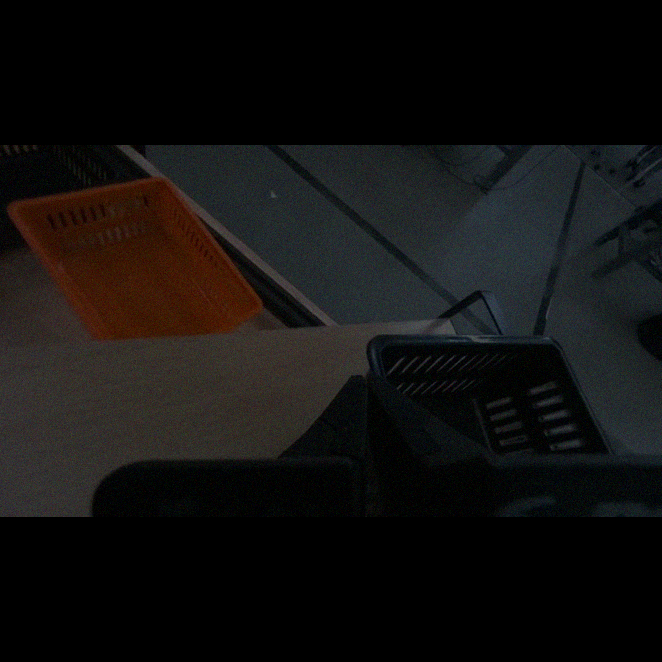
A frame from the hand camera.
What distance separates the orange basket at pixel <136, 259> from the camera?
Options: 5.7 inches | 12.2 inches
12.2 inches
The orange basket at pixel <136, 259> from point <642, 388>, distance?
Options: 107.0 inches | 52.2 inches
107.0 inches
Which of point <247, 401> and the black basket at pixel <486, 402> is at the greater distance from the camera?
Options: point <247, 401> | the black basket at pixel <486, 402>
the black basket at pixel <486, 402>
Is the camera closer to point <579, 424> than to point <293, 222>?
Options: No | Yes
Yes
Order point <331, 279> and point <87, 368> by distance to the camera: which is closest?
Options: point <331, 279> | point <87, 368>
point <87, 368>
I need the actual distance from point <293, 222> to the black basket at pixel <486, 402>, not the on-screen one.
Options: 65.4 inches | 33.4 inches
65.4 inches
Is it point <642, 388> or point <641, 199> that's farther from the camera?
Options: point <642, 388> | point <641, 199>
point <641, 199>
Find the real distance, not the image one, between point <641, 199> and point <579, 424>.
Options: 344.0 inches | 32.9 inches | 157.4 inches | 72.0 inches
157.4 inches
